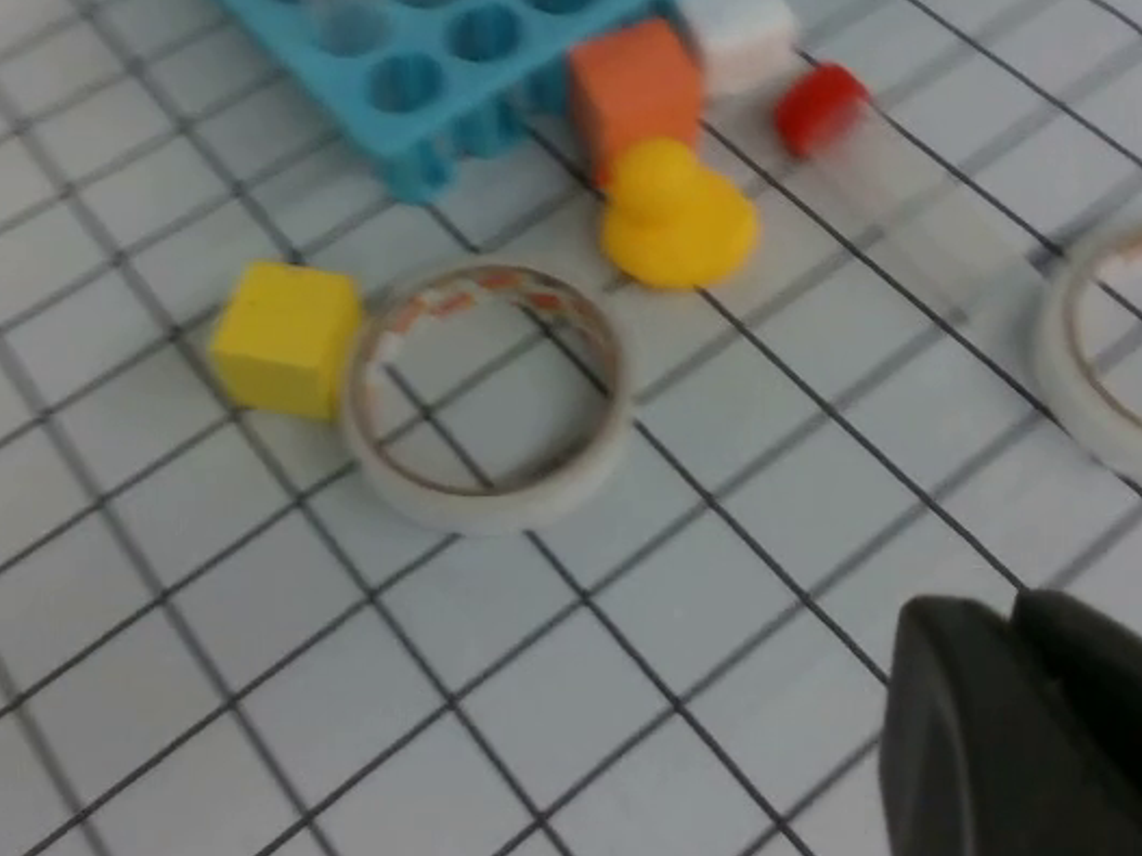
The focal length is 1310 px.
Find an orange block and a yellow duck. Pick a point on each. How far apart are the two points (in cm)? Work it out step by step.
Orange block: at (636, 79), depth ≈ 42.8 cm
Yellow duck: at (679, 230), depth ≈ 41.0 cm
Difference in the image plane ≈ 5.2 cm
Depth difference = 42.8 - 41.0 = 1.8 cm
Straight-line distance = sqrt(difference in the image plane^2 + depth difference^2) = sqrt(5.2^2 + 1.8^2) = 5.5 cm
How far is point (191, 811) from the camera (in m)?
0.352
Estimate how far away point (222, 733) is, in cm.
36.3
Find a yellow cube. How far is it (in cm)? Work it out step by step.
Location: (289, 323)
Edges: (272, 408), (297, 267)
Size in the image = sqrt((297 - 272)^2 + (408 - 267)^2) = 143 px
Actual size ≈ 4.5 cm
Depth = focal length * actual size / size in the image = 1310 * 4.5 / 143 = 41.2 cm
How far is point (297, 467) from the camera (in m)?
0.405
